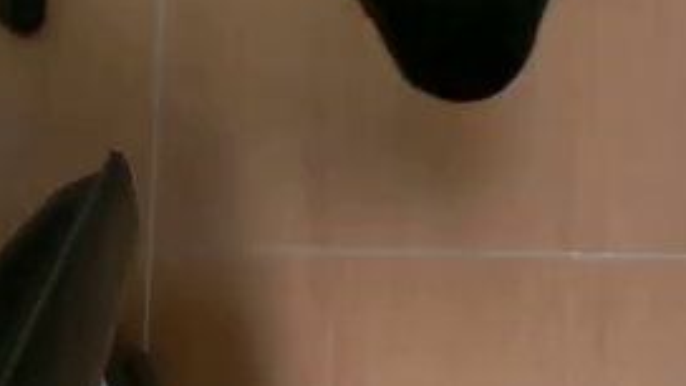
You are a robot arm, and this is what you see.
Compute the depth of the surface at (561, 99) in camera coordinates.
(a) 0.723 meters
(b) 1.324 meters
(a) 0.723 meters

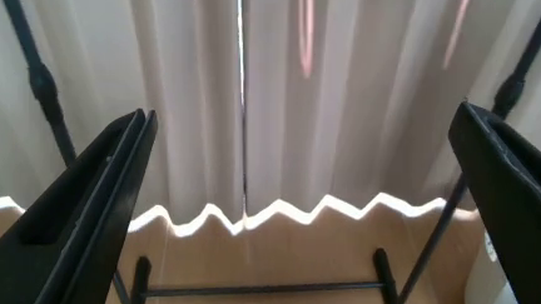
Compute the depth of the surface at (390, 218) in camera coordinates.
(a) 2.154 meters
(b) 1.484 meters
(b) 1.484 meters

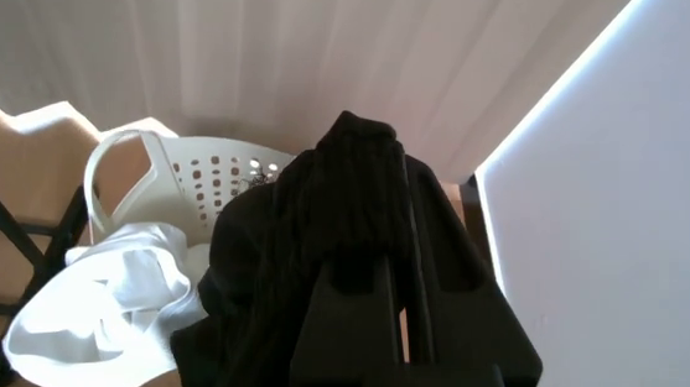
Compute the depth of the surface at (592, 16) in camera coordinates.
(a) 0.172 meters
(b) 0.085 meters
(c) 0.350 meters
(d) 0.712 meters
(d) 0.712 meters

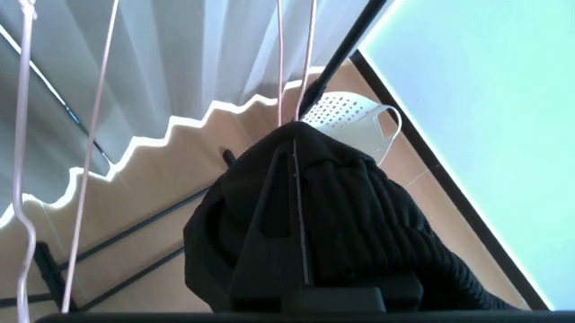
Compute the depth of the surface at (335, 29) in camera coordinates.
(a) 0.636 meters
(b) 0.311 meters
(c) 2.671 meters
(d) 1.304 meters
(d) 1.304 meters

